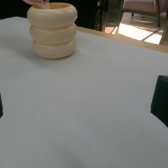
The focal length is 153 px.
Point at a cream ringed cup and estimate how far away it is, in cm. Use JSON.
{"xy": [53, 31], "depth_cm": 29.5}
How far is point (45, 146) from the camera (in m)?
0.16
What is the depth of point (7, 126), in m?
0.19
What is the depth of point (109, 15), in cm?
176.1
